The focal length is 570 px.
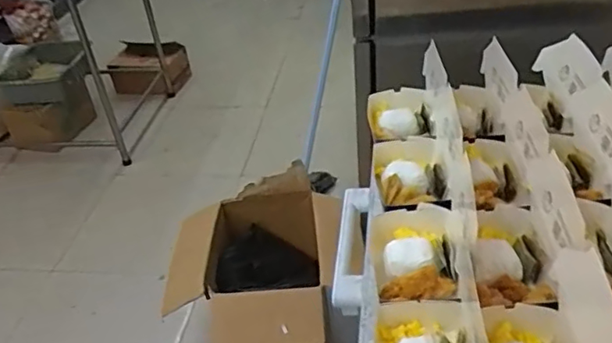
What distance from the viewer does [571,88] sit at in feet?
3.571

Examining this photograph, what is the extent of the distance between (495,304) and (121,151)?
2.235 meters

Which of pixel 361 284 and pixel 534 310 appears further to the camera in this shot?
pixel 361 284

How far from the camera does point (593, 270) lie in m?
0.713

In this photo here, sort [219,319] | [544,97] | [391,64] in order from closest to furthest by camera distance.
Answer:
[544,97]
[219,319]
[391,64]

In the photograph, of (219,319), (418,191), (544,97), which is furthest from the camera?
(219,319)

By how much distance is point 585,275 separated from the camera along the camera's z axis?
718 millimetres

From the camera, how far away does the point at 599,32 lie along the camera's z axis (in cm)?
146.0

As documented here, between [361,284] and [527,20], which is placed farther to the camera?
[527,20]

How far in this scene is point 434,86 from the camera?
1.236m

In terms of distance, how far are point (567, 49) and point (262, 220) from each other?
1043 millimetres

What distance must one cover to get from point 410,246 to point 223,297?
2.492 feet

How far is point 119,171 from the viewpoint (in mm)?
2651

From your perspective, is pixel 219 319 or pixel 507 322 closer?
pixel 507 322

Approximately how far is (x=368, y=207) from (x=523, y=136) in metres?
0.297

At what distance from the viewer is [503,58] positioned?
1.112 meters

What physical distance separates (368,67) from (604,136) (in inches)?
24.79

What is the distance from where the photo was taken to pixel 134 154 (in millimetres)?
2680

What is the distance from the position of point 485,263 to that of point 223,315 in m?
0.833

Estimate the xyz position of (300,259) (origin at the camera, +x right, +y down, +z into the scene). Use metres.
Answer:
(-0.019, 0.289, 1.852)

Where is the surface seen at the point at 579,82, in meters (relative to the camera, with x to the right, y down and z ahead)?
(0.512, -0.167, 1.064)

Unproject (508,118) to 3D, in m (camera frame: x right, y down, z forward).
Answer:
(0.376, -0.099, 1.054)

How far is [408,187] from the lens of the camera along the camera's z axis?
100.4 centimetres
